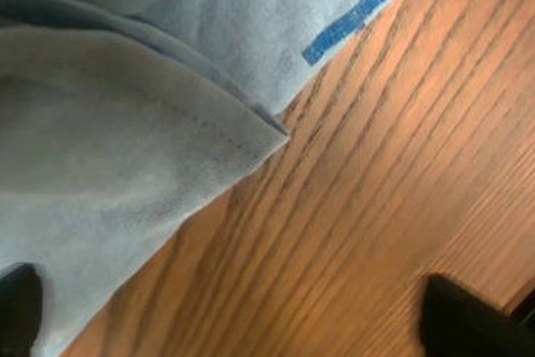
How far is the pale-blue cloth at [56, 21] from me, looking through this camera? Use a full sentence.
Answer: Looking through the camera, the pale-blue cloth at [56, 21] is about 9.4 cm away.
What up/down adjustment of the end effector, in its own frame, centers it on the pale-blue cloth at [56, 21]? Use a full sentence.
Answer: In the tool frame, the up-or-down offset from the tool line to the pale-blue cloth at [56, 21] is 4.9 cm up.
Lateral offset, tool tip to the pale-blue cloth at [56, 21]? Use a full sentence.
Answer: The lateral shift required before the jaws line up with the pale-blue cloth at [56, 21] is 3.5 cm left.
